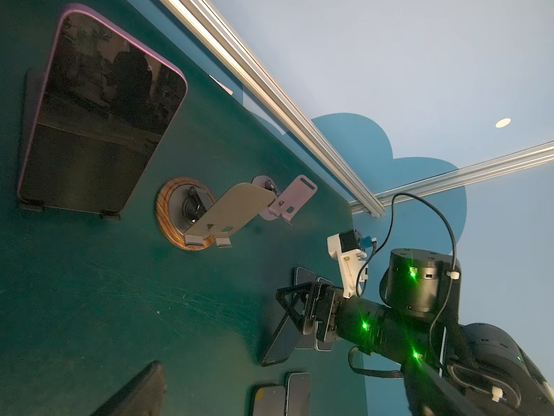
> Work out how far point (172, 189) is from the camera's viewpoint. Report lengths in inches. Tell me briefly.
The range from the camera to point (172, 189) is 11.9 inches.
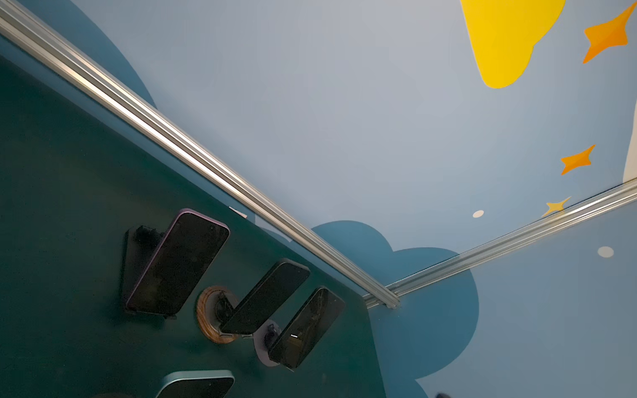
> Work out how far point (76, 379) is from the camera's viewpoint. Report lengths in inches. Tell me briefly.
The range from the camera to point (76, 379) is 9.8 inches.
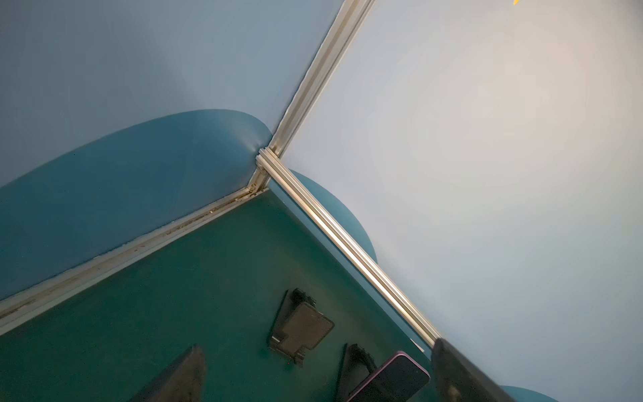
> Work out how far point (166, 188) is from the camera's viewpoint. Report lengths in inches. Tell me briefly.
The range from the camera to point (166, 188) is 13.5 inches.
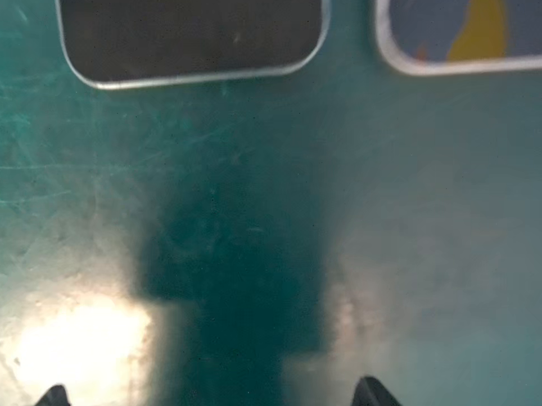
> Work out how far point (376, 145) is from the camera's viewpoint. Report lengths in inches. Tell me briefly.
The range from the camera to point (376, 145) is 4.4 inches.
